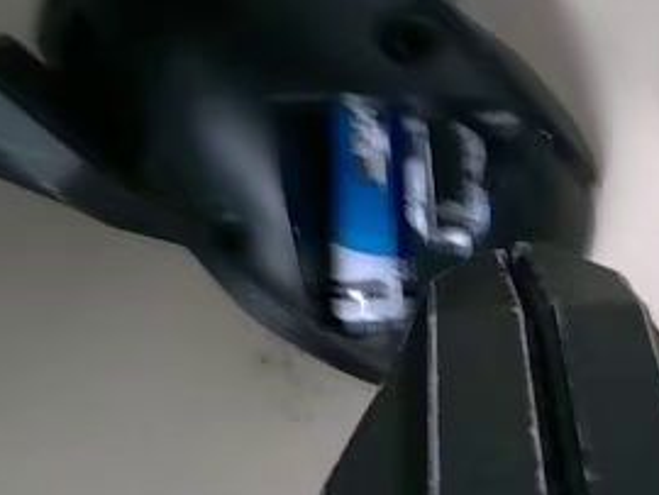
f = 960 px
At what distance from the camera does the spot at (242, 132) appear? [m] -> 0.155 m.
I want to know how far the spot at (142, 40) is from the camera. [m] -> 0.162 m.
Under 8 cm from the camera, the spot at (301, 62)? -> No.
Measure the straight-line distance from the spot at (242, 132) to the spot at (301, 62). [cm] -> 1.5 cm.
